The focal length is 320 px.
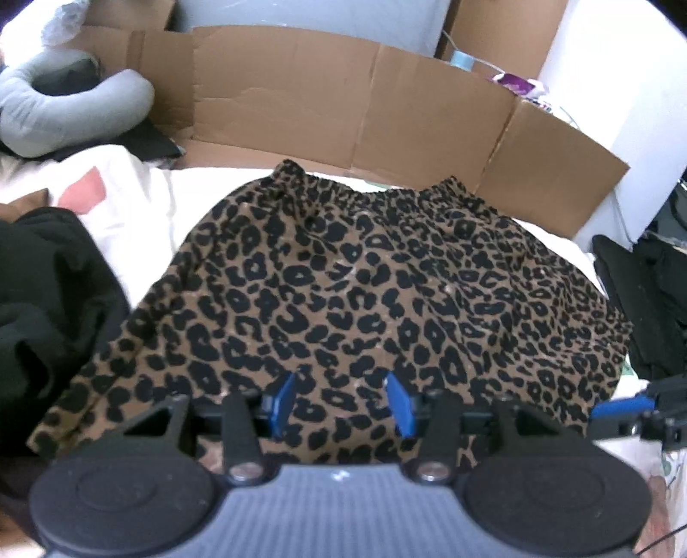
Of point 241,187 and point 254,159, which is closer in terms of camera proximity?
point 241,187

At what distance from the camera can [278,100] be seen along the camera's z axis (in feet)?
1.35

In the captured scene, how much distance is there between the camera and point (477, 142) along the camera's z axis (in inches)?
15.29

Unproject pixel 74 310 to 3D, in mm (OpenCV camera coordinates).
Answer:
(-206, 8, 178)

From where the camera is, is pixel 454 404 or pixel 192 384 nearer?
pixel 454 404

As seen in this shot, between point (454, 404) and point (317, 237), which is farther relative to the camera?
point (317, 237)

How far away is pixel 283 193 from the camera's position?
32.1 cm

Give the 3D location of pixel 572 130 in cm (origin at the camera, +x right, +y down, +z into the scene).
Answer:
(33.0, -24.1, 30.1)

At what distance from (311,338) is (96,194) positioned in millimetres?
290

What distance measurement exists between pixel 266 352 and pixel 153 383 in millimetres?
89

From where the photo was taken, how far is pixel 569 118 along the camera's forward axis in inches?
14.09

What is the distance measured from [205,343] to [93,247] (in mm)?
152

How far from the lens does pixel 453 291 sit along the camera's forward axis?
28.6cm

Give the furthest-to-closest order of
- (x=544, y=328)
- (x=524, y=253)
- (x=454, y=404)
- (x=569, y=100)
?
1. (x=569, y=100)
2. (x=524, y=253)
3. (x=544, y=328)
4. (x=454, y=404)

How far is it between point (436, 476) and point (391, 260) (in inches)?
9.41

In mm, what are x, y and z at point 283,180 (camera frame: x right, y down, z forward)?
(-63, -134, 328)

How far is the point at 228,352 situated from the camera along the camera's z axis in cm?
22.0

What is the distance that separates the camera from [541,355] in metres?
0.27

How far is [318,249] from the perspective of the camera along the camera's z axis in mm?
302

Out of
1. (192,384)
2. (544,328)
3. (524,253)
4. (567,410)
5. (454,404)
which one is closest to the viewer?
(454,404)

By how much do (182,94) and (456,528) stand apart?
0.62m

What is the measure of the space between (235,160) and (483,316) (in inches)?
16.74

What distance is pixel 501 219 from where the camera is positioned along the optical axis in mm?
383
